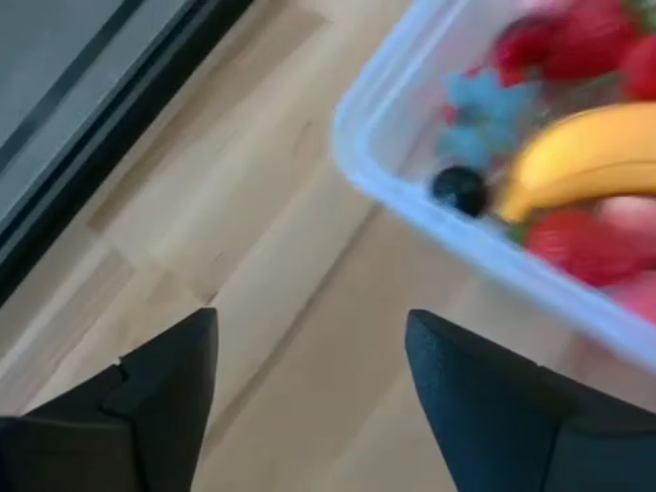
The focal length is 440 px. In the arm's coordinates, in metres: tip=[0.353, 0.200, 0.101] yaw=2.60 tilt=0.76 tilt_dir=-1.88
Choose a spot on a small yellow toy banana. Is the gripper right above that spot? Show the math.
Small yellow toy banana: at (626, 149)
Going straight down, the gripper lands at: (343, 371)
Error right in the picture: about 0.112 m
Error up in the picture: about 0.071 m
Picture right, in the arm's axes = (cos(yaw), sin(yaw)) = (cos(2.60), sin(2.60)) = (-0.857, 0.516)
Picture up, in the arm's axes = (-sin(yaw), cos(yaw)) = (-0.516, -0.857)
Move = error right * picture right + error up * picture up = 0.112 * (-0.857, 0.516) + 0.071 * (-0.516, -0.857) = (-0.133, -0.003) m
New position = tip + move = (0.353, 0.200) + (-0.133, -0.003) = (0.220, 0.197) m
Distance to move = sqrt((-0.133)^2 + (-0.003)^2) = 0.133 m
Lined up (within 0.02 m)? 0.133 >= 0.02, so no
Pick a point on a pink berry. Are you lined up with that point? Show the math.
Pink berry: at (649, 219)
Going straight down, the gripper lands at: (343, 371)
Error right in the picture: about 0.115 m
Error up in the picture: about 0.044 m
Picture right, in the arm's axes = (cos(yaw), sin(yaw)) = (cos(2.60), sin(2.60)) = (-0.857, 0.516)
Picture up, in the arm's axes = (-sin(yaw), cos(yaw)) = (-0.516, -0.857)
Move = error right * picture right + error up * picture up = 0.115 * (-0.857, 0.516) + 0.044 * (-0.516, -0.857) = (-0.121, 0.022) m
New position = tip + move = (0.353, 0.200) + (-0.121, 0.022) = (0.232, 0.222) m
Distance to move = sqrt((-0.121)^2 + 0.022^2) = 0.123 m
Lined up (within 0.02 m)? 0.123 >= 0.02, so no
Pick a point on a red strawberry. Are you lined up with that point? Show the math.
Red strawberry: at (574, 241)
Going straight down, the gripper lands at: (343, 371)
Error right in the picture: about 0.088 m
Error up in the picture: about 0.039 m
Picture right, in the arm's axes = (cos(yaw), sin(yaw)) = (cos(2.60), sin(2.60)) = (-0.857, 0.516)
Picture up, in the arm's axes = (-sin(yaw), cos(yaw)) = (-0.516, -0.857)
Move = error right * picture right + error up * picture up = 0.088 * (-0.857, 0.516) + 0.039 * (-0.516, -0.857) = (-0.096, 0.012) m
New position = tip + move = (0.353, 0.200) + (-0.096, 0.012) = (0.257, 0.212) m
Distance to move = sqrt((-0.096)^2 + 0.012^2) = 0.097 m
Lined up (within 0.02 m)? 0.097 >= 0.02, so no
